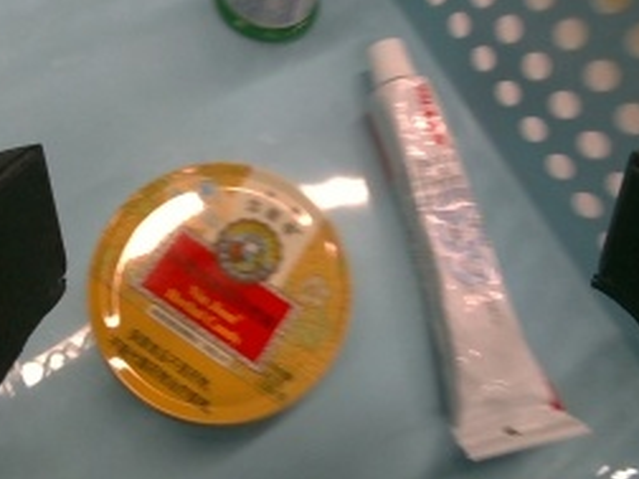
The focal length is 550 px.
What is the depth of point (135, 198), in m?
0.147
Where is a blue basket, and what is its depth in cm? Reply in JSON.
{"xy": [543, 29], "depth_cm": 16.2}
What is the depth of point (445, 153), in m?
0.171
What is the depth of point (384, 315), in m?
0.174
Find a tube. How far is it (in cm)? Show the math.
Pixel: (455, 269)
Edge pixels: (371, 104), (528, 448)
Span in the image = √((528 − 371)² + (448 − 104)²) = 378 px
True span ≈ 11.3 cm
Depth = focal length × true span / span in the image = 550 × 11.3 / 378 = 16.4 cm
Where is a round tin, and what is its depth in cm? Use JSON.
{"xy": [219, 292], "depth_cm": 14.4}
